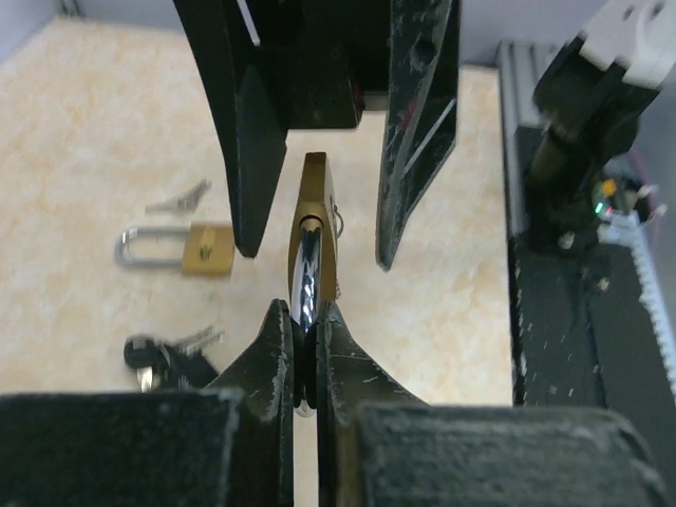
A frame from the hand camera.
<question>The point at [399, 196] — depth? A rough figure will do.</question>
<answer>The camera is 177 millimetres from the point at [399, 196].</answer>
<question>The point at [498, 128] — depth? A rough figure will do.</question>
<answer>The camera is 582 millimetres from the point at [498, 128].</answer>
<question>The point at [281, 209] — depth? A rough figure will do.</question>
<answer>The camera is 478 millimetres from the point at [281, 209].</answer>
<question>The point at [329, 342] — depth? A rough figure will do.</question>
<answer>The camera is 104 millimetres from the point at [329, 342].</answer>
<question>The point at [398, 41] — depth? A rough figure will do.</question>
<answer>The camera is 155 millimetres from the point at [398, 41].</answer>
